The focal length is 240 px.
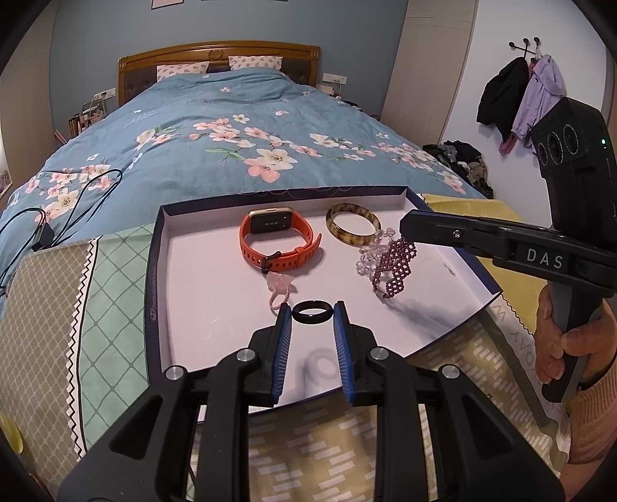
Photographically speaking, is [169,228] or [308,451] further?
[169,228]

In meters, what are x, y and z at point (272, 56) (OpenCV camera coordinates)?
(-0.321, -1.618, 1.495)

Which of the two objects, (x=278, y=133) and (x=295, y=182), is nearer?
(x=295, y=182)

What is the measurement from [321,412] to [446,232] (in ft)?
0.448

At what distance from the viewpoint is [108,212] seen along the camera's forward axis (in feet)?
0.980

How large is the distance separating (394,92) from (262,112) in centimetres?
191.8

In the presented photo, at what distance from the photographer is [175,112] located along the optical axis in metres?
0.655

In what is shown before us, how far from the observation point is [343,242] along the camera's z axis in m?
0.240

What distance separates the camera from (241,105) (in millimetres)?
942

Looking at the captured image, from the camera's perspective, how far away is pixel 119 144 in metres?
0.561

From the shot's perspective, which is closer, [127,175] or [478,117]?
[127,175]

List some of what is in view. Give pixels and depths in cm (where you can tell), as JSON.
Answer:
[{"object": "tray", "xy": [154, 270], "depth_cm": 15.1}, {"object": "black ring", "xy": [311, 311]}]

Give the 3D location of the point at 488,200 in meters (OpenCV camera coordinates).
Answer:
(0.407, -0.110, 0.424)

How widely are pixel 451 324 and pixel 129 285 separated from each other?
291mm

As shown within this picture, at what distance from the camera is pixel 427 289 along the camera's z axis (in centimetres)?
21.3

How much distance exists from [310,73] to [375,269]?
2.206m

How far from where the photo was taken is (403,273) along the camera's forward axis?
17.2 centimetres

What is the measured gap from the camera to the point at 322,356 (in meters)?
0.153
